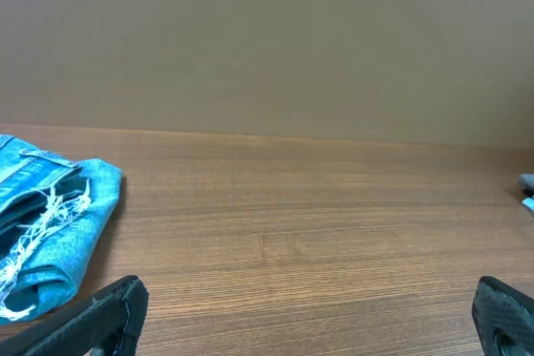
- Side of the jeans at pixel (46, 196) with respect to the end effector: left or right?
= left
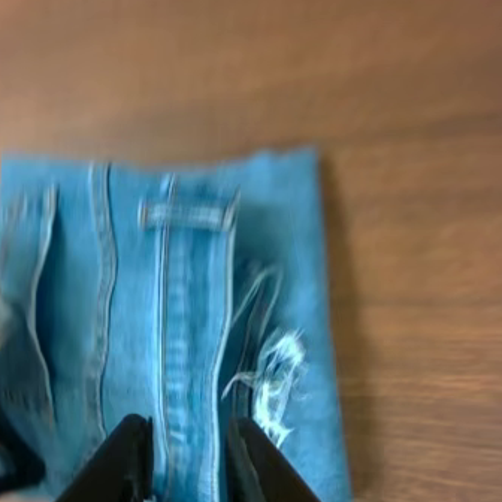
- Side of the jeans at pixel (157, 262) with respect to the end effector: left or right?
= left
